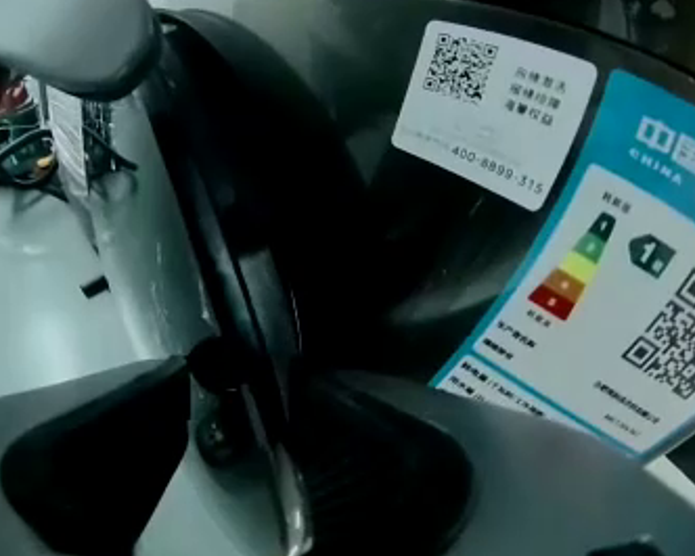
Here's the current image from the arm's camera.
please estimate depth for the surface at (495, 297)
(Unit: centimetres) 8.1 centimetres.
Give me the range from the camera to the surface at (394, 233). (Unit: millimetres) 103 millimetres.
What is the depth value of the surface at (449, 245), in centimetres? 8.3 centimetres.
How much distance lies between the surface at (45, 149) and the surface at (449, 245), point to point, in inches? 60.6 inches.
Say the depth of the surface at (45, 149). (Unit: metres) 0.834 metres.
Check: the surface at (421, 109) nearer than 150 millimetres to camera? Yes.
